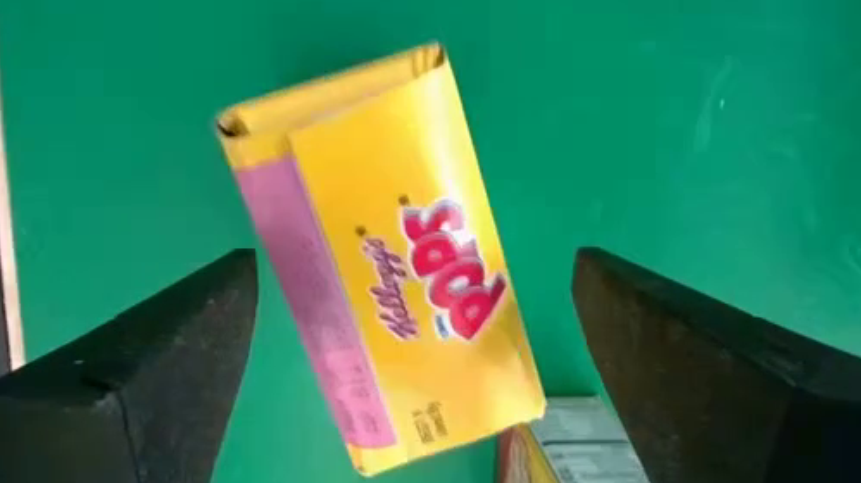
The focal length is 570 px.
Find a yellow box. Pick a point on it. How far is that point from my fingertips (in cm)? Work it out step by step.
Where the fingertips would meet: pixel (434, 278), depth: about 10.9 cm
Yellow box: pixel (351, 154), depth: about 10.4 cm
Ahead = object depth - fingertip depth = 10.4 - 10.9 = -0.5 cm
Right of the fingertips: about -1.6 cm
Down from the fingertips: about -2.4 cm
Total distance = sqrt(ahead^2 + right^2 + down^2) = sqrt((-0.5)^2 + (-1.6)^2 + (-2.4)^2) = 2.9 cm
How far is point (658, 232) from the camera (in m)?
0.232
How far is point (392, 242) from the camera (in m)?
0.107
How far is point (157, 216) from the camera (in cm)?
22.0
